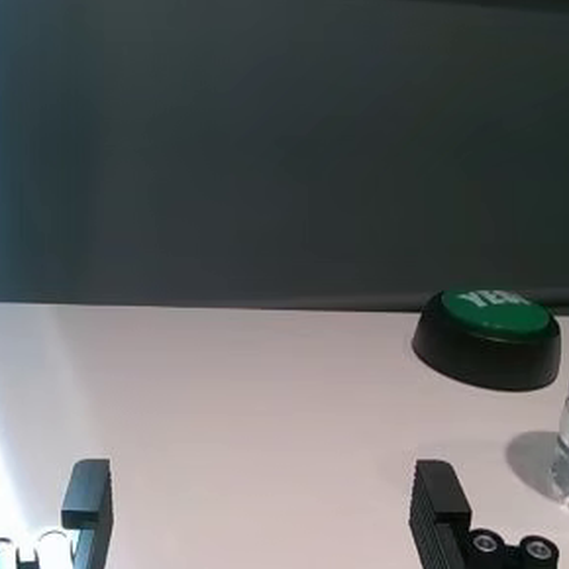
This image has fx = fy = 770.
What gripper opening do I need for the green push button at (489, 336)? Roughly is fine.
about 0.08m
What's the z-distance of the green push button at (489, 336) from the camera? Roughly is fine.
about 0.44m
